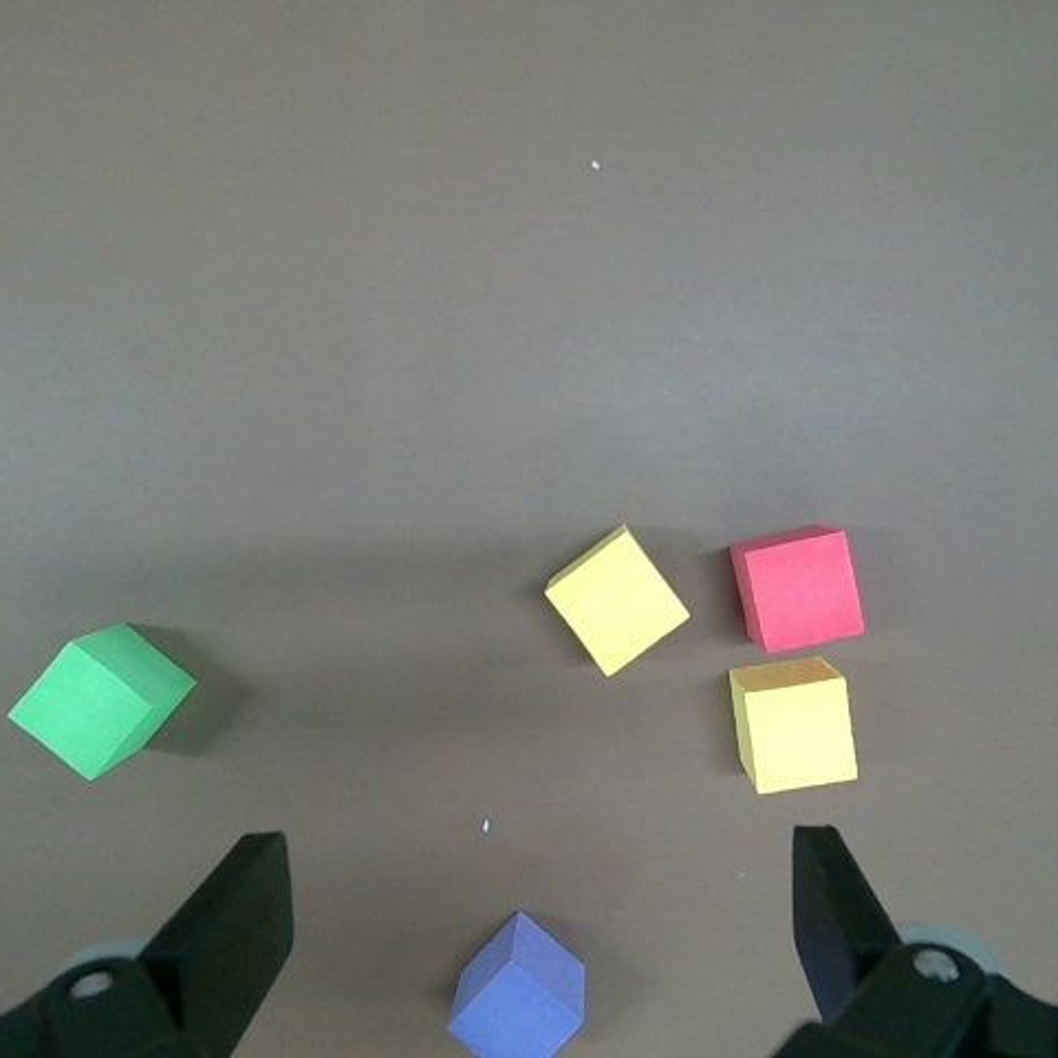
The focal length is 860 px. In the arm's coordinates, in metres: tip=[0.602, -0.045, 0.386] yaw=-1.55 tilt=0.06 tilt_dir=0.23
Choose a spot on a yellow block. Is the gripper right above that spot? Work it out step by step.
Yellow block: at (609, 594)
Going straight down, the gripper lands at: (581, 603)
Gap right in the image ≈ 0.015 m
Gap up in the image ≈ 0.006 m
Image right, in the arm's axes = (cos(yaw), sin(yaw)) = (cos(-1.55), sin(-1.55)) = (0.021, -1.000)
Image up, in the arm's axes = (-sin(yaw), cos(yaw)) = (1.000, 0.021)
Move = gap right × image right + gap up × image up = 0.015 × (0.021, -1.000) + 0.006 × (1.000, 0.021) = (0.006, -0.015) m
Goal = tip + move = (0.602, -0.045) + (0.006, -0.015) = (0.608, -0.060) m
Length of the move = √(0.006² + (-0.015)²) = 0.016 m
Lined up (within 0.02 m)? 0.016 < 0.02, so yes
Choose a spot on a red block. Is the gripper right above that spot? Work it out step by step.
Red block: at (796, 578)
Going straight down, the gripper lands at: (581, 603)
Gap right in the image ≈ 0.123 m
Gap up in the image ≈ 0.012 m
Image right, in the arm's axes = (cos(yaw), sin(yaw)) = (cos(-1.55), sin(-1.55)) = (0.021, -1.000)
Image up, in the arm's axes = (-sin(yaw), cos(yaw)) = (1.000, 0.021)
Move = gap right × image right + gap up × image up = 0.123 × (0.021, -1.000) + 0.012 × (1.000, 0.021) = (0.015, -0.123) m
Goal = tip + move = (0.602, -0.045) + (0.015, -0.123) = (0.617, -0.168) m
Length of the move = √(0.015² + (-0.123)²) = 0.124 m
Lined up (within 0.02 m)? 0.124 ≥ 0.02, so no
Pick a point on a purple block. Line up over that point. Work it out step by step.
Purple block: at (516, 1008)
Going straight down, the gripper lands at: (581, 603)
Gap right in the image ≈ -0.044 m
Gap up in the image ≈ -0.246 m
Image right, in the arm's axes = (cos(yaw), sin(yaw)) = (cos(-1.55), sin(-1.55)) = (0.021, -1.000)
Image up, in the arm's axes = (-sin(yaw), cos(yaw)) = (1.000, 0.021)
Move = gap right × image right + gap up × image up = -0.044 × (0.021, -1.000) + (-0.246) × (1.000, 0.021) = (-0.247, 0.039) m
Goal = tip + move = (0.602, -0.045) + (-0.247, 0.039) = (0.355, -0.006) m
Length of the move = √((-0.247)² + 0.039²) = 0.250 m
Lined up to begin with (within 0.02 m)? 0.250 ≥ 0.02, so no
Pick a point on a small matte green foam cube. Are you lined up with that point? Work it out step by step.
Small matte green foam cube: at (111, 688)
Going straight down, the gripper lands at: (581, 603)
Gap right in the image ≈ -0.276 m
Gap up in the image ≈ -0.046 m
Image right, in the arm's axes = (cos(yaw), sin(yaw)) = (cos(-1.55), sin(-1.55)) = (0.021, -1.000)
Image up, in the arm's axes = (-sin(yaw), cos(yaw)) = (1.000, 0.021)
Move = gap right × image right + gap up × image up = -0.276 × (0.021, -1.000) + (-0.046) × (1.000, 0.021) = (-0.052, 0.275) m
Goal = tip + move = (0.602, -0.045) + (-0.052, 0.275) = (0.550, 0.230) m
Length of the move = √((-0.052)² + 0.275²) = 0.280 m
Lined up (within 0.02 m)? 0.280 ≥ 0.02, so no
